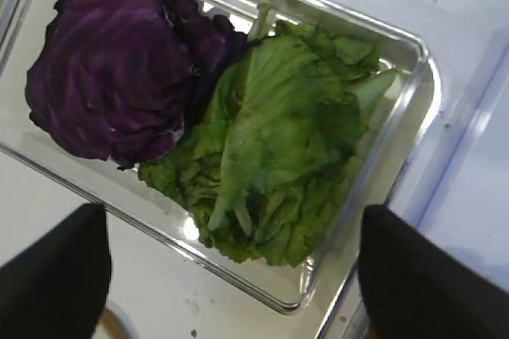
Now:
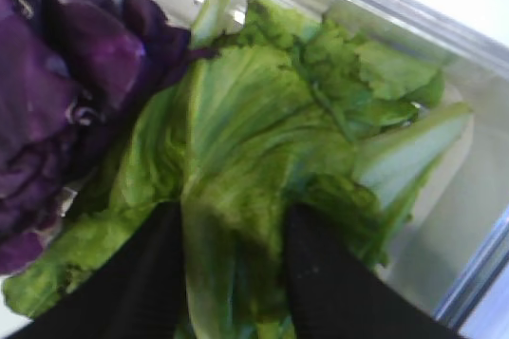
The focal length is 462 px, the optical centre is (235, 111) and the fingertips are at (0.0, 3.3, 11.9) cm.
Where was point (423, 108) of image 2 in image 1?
[371, 71]
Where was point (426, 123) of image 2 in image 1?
[374, 76]
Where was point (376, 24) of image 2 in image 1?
[342, 25]
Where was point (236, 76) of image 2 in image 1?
[272, 53]
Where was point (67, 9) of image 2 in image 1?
[186, 24]
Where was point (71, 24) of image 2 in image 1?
[188, 32]
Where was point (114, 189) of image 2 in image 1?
[205, 119]
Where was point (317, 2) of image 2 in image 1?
[312, 19]
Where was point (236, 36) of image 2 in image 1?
[270, 37]
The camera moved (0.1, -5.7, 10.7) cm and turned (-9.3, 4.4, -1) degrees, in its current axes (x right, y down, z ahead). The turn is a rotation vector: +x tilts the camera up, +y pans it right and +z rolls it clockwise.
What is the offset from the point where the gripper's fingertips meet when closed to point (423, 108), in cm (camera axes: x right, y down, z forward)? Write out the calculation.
Same point in image 1: (371, 71)
Lens distortion: small
Corrected for the turn = (371, 71) rotated by (9.3, -4.4, 1) degrees = (338, -3)
Disparity in y = -3 - 108 = -111 px
Pixels from centre = -3 - 111 = -114 px
Depth = (focal length * move down - pixels from centre * move ahead) / disparity = (462 * (-5.7) - (-114) * 10.7) / (-111) = (-2633.4 - (-1219.8)) / (-111) = -1413.6 / (-111) = 12.7 cm
Right of the camera = (x - centre x) * depth / focal length = (423 - 235) * 12.7 / 462 = 5.2 cm
Down from the camera = (y - centre y) * depth / focal length = (108 - 111) * 12.7 / 462 = -0.1 cm
From the fingertips = (right, down, depth) - fingertips = (5.2, -0.1, 12.7) - (0.0, 3.3, 11.9) = (5.2, -3.4, 0.8) cm
Between the fingers? no
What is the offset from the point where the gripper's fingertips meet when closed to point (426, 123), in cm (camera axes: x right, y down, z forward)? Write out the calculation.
Same point in image 1: (374, 76)
Lens distortion: small
Corrected for the turn = (374, 76) rotated by (9.3, -4.4, 1) degrees = (340, 3)
Disparity in y = 3 - 123 = -120 px
Pixels from centre = 3 - 111 = -108 px
Depth = (focal length * move down - pixels from centre * move ahead) / disparity = (462 * (-5.7) - (-108) * 10.7) / (-120) = (-2633.4 - (-1155.6)) / (-120) = -1477.8 / (-120) = 12.3 cm
Right of the camera = (x - centre x) * depth / focal length = (426 - 235) * 12.3 / 462 = 5.1 cm
Down from the camera = (y - centre y) * depth / focal length = (123 - 111) * 12.3 / 462 = 0.3 cm
From the fingertips = (right, down, depth) - fingertips = (5.1, 0.3, 12.3) - (0.0, 3.3, 11.9) = (5.1, -3.0, 0.4) cm
Between the fingers? no
